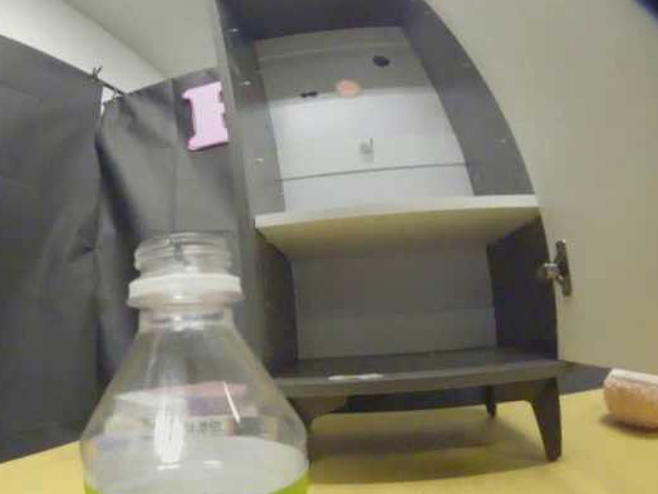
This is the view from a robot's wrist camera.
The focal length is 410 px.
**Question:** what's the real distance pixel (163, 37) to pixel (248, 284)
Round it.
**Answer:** 294 centimeters.

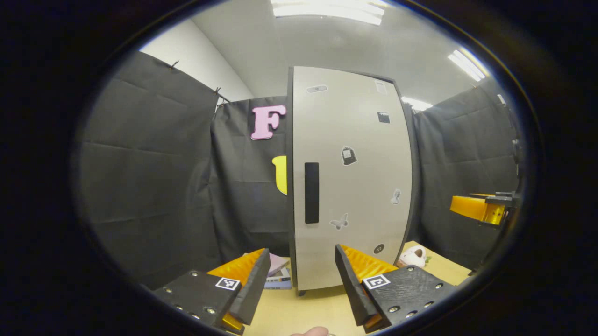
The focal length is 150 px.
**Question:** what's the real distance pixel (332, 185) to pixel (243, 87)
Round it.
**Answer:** 283 centimeters.

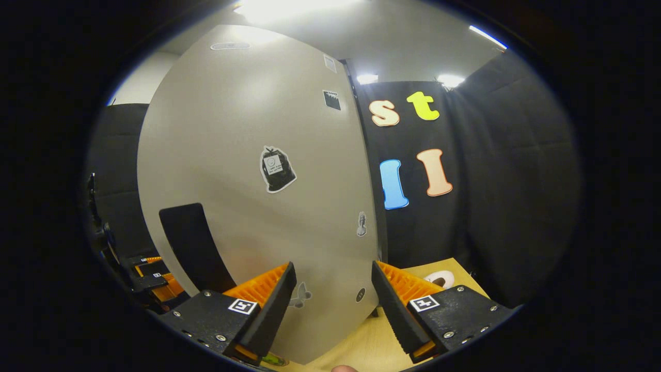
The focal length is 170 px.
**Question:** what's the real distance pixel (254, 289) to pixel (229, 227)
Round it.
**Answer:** 6 centimeters.

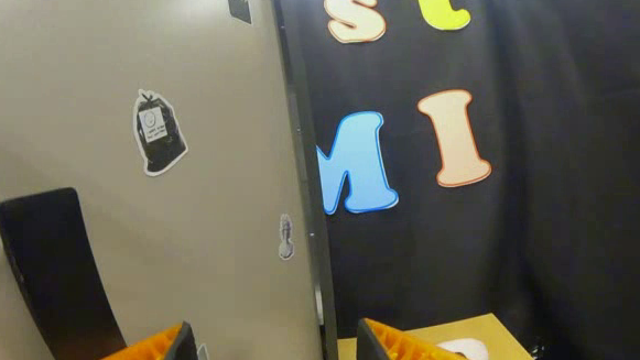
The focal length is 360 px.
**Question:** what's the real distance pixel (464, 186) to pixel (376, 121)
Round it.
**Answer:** 29 centimeters.

